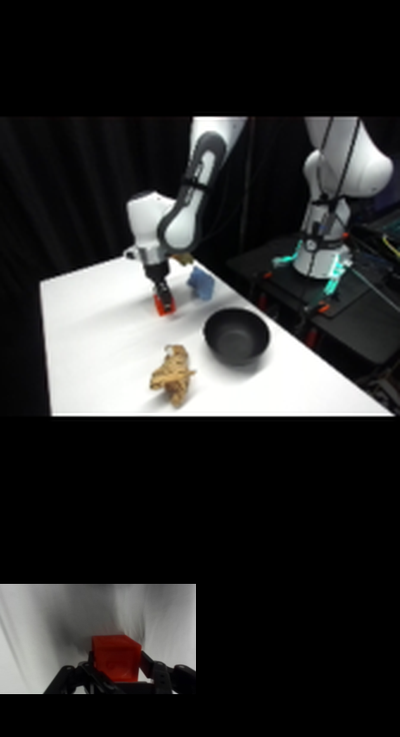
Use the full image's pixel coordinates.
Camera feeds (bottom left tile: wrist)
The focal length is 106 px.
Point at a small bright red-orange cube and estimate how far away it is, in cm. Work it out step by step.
Position in the image: (115, 658)
Endpoints: (93, 658), (140, 658)
Span in the image = 140 - 93 = 47 px
Real span ≈ 6.1 cm
Depth = focal length × real span / span in the image = 106 × 6.1 / 47 = 13.8 cm
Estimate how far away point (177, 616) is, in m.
0.17
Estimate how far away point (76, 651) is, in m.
0.17
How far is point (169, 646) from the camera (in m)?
0.18
